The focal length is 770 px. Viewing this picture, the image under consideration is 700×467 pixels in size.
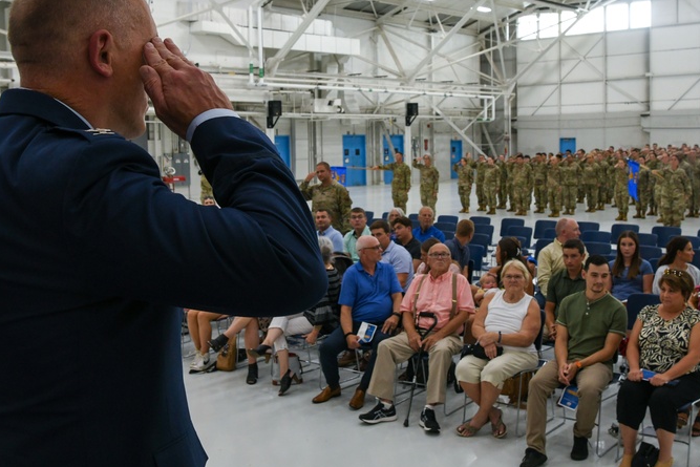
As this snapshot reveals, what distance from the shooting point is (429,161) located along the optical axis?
57.4 ft

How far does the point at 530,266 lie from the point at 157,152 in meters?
15.6

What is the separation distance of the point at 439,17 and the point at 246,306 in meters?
29.5

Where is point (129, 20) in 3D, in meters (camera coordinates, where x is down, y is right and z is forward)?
(-0.29, -0.30, 1.03)

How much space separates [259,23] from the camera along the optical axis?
56.1 feet

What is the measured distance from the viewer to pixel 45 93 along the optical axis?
102 cm

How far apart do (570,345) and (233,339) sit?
9.60 ft

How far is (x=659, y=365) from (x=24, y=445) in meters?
4.38

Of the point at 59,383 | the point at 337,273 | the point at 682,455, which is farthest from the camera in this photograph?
the point at 337,273

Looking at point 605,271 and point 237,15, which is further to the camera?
point 237,15

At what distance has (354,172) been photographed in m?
28.6

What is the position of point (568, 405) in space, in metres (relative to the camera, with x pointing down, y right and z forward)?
(1.06, 1.34, 4.79)

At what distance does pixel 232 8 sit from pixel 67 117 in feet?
70.0

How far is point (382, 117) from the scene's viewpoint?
2655 cm

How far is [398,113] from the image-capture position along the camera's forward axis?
28326 millimetres

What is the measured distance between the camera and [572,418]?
535 centimetres

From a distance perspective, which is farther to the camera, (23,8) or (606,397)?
(606,397)

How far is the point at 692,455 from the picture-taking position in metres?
4.67

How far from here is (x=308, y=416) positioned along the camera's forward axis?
5493 mm

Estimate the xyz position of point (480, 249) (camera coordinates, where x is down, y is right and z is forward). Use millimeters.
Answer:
(180, 1456, 8734)

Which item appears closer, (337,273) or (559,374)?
(559,374)

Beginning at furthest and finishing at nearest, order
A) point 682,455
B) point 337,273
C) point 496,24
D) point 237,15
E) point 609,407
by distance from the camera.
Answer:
point 496,24
point 237,15
point 337,273
point 609,407
point 682,455

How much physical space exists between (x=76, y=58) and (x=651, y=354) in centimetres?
437
